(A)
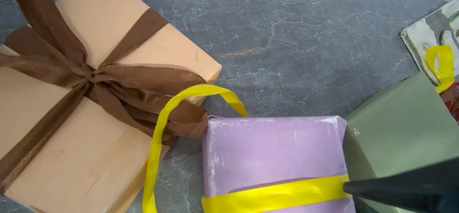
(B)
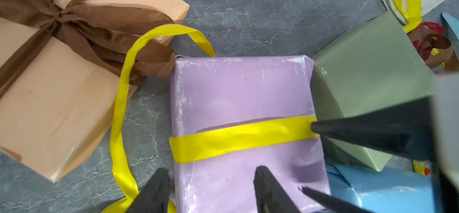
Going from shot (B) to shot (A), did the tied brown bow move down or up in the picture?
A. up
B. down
B. down
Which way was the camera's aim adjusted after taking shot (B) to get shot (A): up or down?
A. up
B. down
A. up
